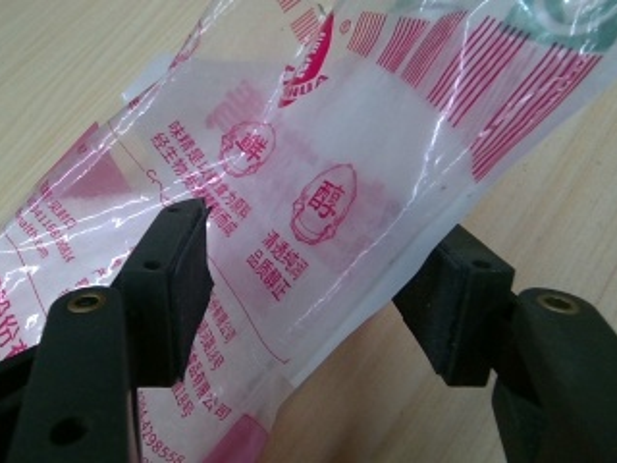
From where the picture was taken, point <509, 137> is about 8.5 cm away.
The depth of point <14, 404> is 5.9 cm.
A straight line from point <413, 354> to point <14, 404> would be 10.3 cm long.
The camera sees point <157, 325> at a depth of 7.3 cm.
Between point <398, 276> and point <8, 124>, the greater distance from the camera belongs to point <8, 124>.
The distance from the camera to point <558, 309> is 7.0 cm.
